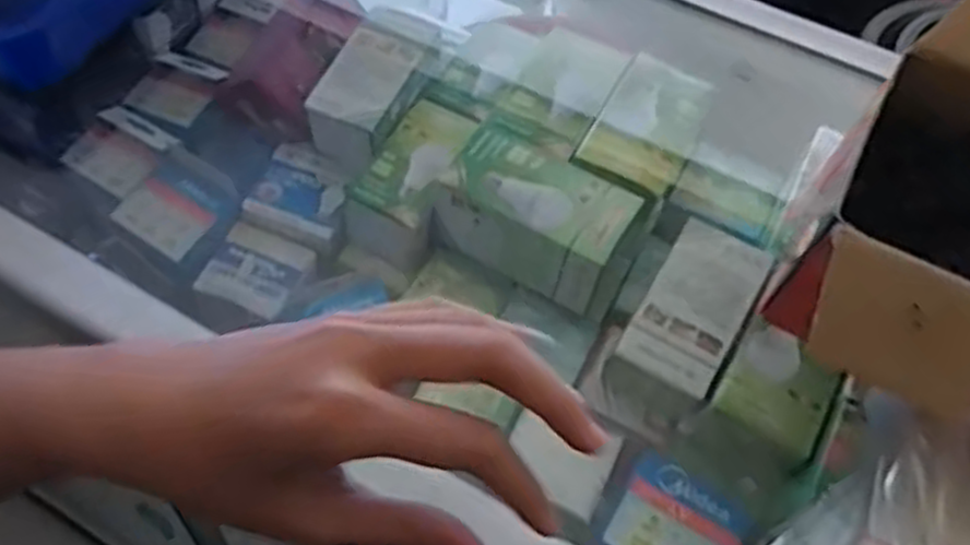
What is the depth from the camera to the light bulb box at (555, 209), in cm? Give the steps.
Edge pixels: (444, 180), (625, 274)
Actual span across the line of sight ≈ 13.1 cm
Apparent span = √((625 − 444)² + (274 − 180)²) = 204 px
Focal length ≈ 840 px
Distance = focal length × actual span / apparent span = 840 × 13.1 / 204 = 53.9 cm
